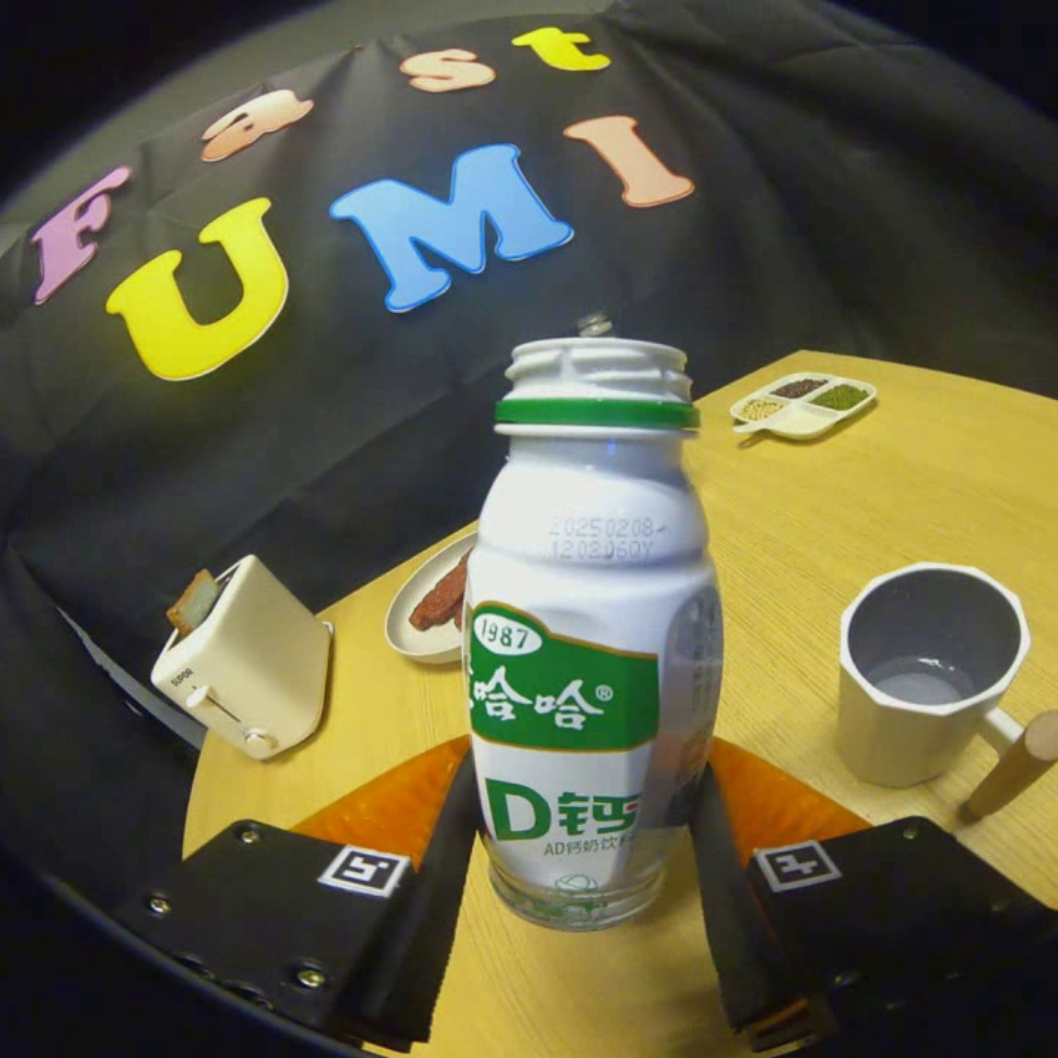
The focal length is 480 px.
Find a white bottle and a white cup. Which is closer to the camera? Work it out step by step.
White bottle: pixel (590, 595), depth ≈ 7.8 cm
White cup: pixel (937, 639), depth ≈ 18.6 cm
Compare the depths: 7.8 < 18.6
Closer: white bottle
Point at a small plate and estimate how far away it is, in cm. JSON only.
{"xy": [446, 651], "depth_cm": 39.9}
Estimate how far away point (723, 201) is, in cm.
70.8
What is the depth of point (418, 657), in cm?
40.8
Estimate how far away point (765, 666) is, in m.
0.291
